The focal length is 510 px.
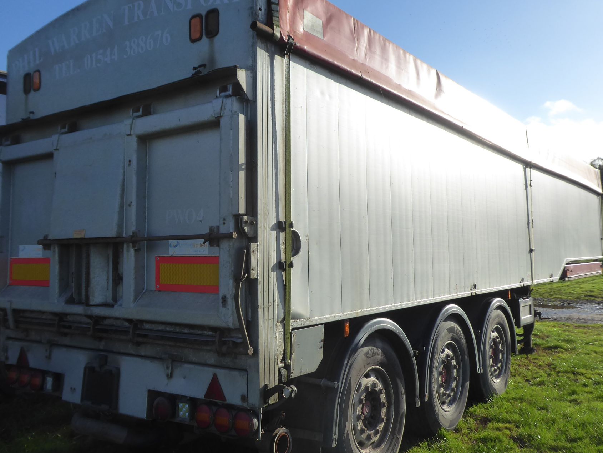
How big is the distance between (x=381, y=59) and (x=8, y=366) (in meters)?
3.98

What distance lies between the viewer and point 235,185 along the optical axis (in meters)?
2.84

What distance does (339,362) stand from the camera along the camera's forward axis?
11.6 ft

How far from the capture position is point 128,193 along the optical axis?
336 centimetres

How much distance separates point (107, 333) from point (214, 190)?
1303 mm

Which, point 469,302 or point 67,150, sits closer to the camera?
point 67,150

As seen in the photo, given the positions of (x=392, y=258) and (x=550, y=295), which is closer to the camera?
(x=392, y=258)

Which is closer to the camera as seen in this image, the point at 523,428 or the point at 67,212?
the point at 67,212

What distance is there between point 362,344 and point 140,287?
63.9 inches

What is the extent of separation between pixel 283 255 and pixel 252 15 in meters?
1.44

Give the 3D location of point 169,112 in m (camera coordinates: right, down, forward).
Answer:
(-0.83, -0.71, 3.17)

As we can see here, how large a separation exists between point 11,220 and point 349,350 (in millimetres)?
2982

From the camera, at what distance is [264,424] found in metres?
3.10

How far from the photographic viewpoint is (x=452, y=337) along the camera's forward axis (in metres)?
5.24

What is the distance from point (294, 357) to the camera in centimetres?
307

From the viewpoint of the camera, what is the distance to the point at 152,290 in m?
3.28

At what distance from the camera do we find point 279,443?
3.04m

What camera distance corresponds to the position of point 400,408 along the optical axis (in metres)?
4.20

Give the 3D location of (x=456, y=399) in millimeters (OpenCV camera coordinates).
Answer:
(1617, 1809, 5333)

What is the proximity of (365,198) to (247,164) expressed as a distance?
1318 millimetres

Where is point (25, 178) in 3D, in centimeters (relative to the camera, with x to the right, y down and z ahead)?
(-227, -39, 417)

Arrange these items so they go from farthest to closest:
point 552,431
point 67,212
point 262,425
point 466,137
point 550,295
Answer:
point 550,295
point 466,137
point 552,431
point 67,212
point 262,425

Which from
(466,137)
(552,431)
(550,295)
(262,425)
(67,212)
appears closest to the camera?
(262,425)
